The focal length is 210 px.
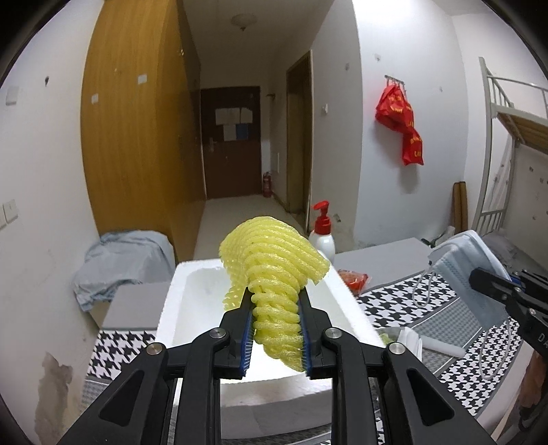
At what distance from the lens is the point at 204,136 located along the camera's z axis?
319.1 cm

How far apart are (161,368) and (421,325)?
428mm

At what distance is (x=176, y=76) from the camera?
4.020ft

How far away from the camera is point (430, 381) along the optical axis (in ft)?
0.141

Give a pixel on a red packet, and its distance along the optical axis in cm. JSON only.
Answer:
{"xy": [355, 279], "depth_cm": 42.0}

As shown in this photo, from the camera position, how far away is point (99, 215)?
1065 millimetres

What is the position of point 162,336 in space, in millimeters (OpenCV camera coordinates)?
(-93, 80, 141)

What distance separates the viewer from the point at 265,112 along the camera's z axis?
3.244 metres

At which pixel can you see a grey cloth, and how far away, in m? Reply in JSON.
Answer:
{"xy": [120, 253], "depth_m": 0.993}

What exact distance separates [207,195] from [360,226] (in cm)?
296.2

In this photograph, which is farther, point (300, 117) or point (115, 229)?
point (300, 117)

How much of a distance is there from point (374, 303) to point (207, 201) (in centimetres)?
359.7

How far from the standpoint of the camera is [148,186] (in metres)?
1.096

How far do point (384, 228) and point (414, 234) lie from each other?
0.456 m

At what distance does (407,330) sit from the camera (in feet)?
0.831

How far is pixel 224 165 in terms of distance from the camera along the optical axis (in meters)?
3.506

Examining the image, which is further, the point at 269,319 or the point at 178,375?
the point at 269,319

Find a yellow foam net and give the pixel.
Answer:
(274, 270)

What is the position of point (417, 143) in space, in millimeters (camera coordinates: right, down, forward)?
(1036, -690, 1169)

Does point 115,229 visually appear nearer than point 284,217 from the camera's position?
Yes

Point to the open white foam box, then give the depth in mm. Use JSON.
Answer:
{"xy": [192, 284], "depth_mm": 223}

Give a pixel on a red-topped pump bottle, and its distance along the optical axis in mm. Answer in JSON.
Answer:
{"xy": [324, 236], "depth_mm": 335}
